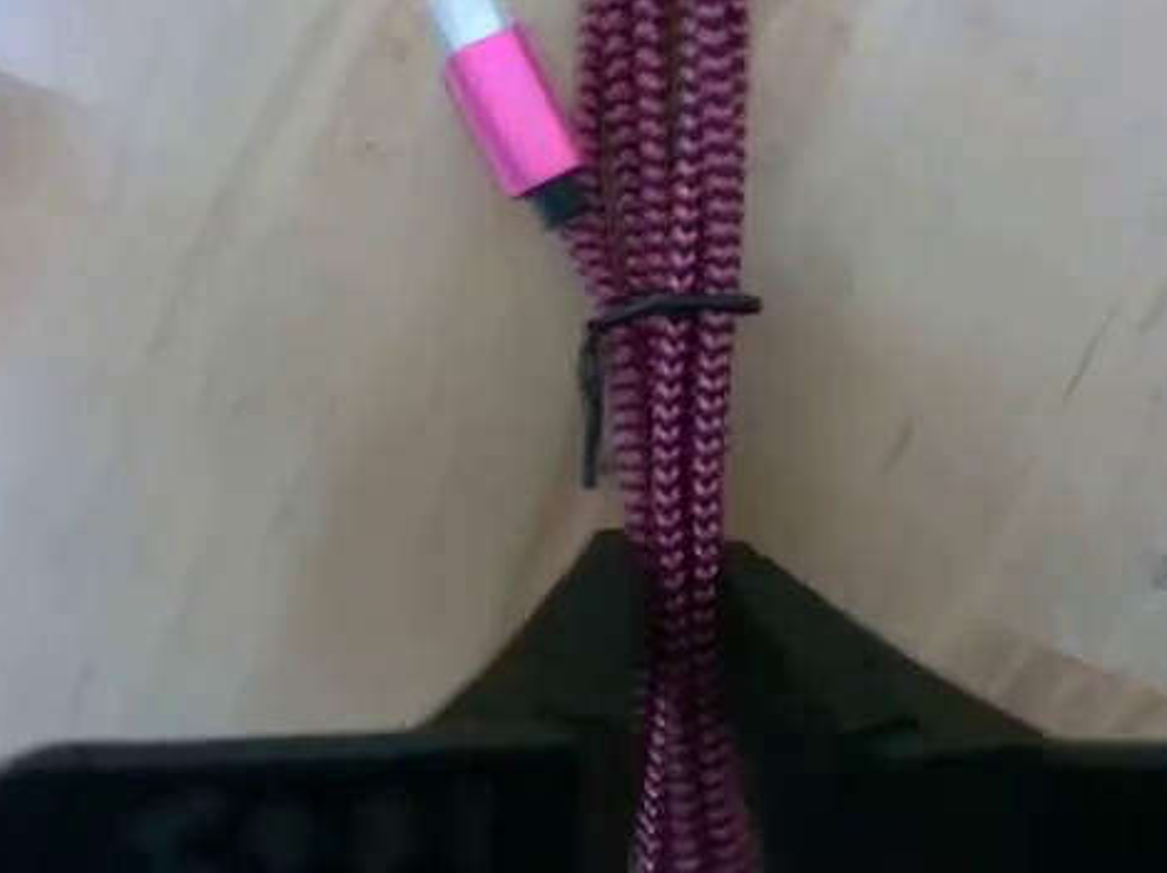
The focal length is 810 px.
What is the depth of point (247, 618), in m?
0.112
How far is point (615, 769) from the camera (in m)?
0.059
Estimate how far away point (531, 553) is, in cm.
11.0
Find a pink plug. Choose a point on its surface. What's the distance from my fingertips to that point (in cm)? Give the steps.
Where the fingertips would meet: pixel (686, 574), depth ≈ 11.0 cm
Pink plug: pixel (496, 80), depth ≈ 9.1 cm
Ahead = object depth - fingertip depth = 9.1 - 11.0 = -1.9 cm
Right of the fingertips ≈ -2.3 cm
Down from the fingertips ≈ -5.9 cm
Straight-line distance = sqrt(ahead^2 + right^2 + down^2) = sqrt((-1.9)^2 + (-2.3)^2 + (-5.9)^2) = 6.6 cm
